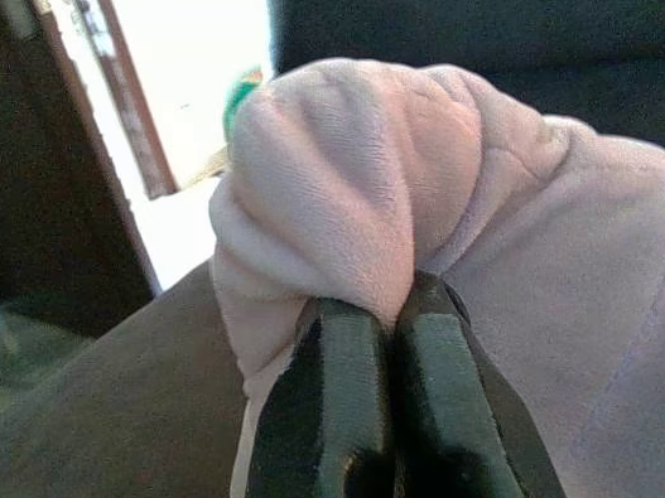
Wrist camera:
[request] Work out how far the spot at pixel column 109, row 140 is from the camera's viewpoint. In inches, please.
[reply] 43.3 in.
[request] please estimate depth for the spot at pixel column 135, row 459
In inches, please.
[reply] 15.0 in.
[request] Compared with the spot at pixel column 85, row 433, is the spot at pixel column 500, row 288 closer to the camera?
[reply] Yes.
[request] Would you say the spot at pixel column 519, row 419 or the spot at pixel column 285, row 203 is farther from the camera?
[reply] The spot at pixel column 285, row 203.
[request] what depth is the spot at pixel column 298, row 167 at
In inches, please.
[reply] 3.5 in.
